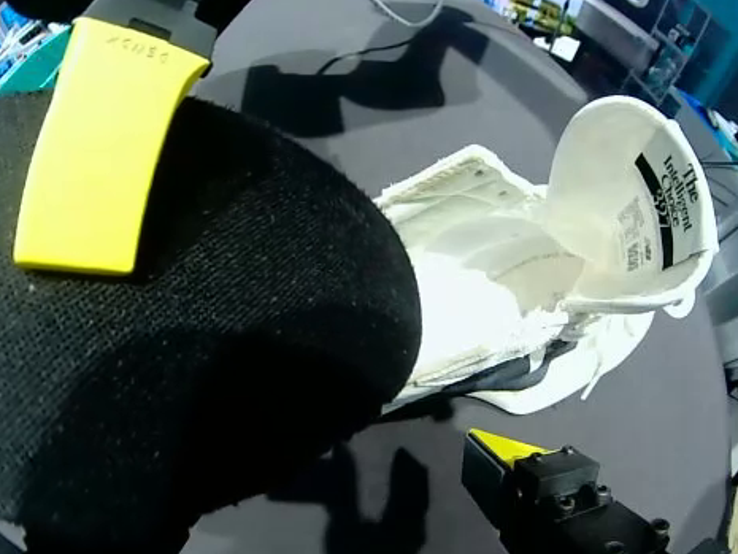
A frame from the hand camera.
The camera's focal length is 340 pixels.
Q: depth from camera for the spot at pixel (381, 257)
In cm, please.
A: It's roughly 9.2 centimeters from the lens.
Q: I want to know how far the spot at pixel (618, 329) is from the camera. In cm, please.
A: The spot at pixel (618, 329) sits about 15.6 centimeters away.
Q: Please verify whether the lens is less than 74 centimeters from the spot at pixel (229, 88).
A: yes
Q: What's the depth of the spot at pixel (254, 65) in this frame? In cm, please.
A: 34.6 centimeters.
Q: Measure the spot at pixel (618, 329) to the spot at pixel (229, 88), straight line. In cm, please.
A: approx 42.9 centimeters
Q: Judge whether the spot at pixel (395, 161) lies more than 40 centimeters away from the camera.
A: no
